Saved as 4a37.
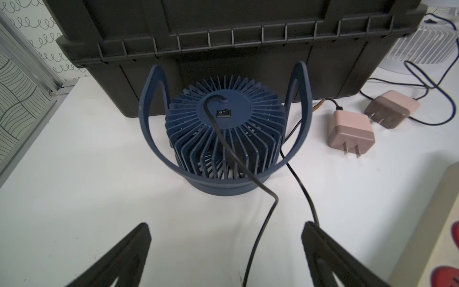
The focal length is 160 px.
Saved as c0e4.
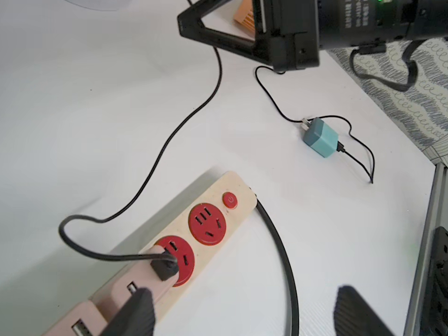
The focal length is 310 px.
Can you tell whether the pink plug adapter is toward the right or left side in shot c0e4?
left
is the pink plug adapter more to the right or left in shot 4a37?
right
